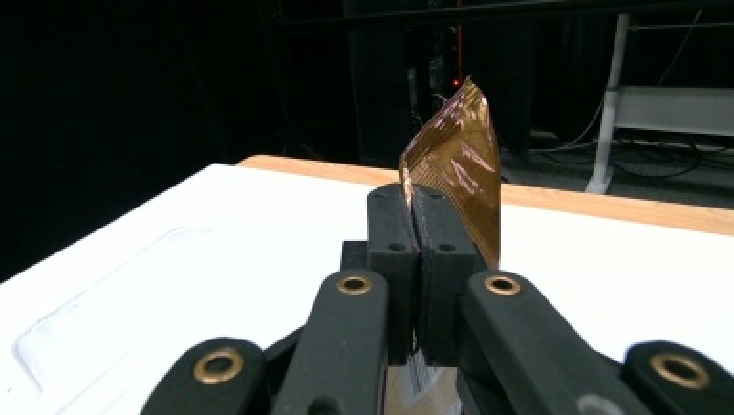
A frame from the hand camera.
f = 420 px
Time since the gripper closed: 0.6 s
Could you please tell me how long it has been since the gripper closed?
0.6 s
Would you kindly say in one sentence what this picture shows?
A black gripper pinches a crinkly, metallic gold-brown piece of packaging above a white table in a dark room.
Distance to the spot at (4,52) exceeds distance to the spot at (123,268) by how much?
Just about 61.4 cm.
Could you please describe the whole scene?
A black robotic gripper with brass-coloured rings at its joints is holding a shiny, gold-brown wrapper between its closed fingers. Below it is a white tabletop with a light wood-coloured edge. The background is mostly dark, with a pale metal stand and some cables on the floor to the right.
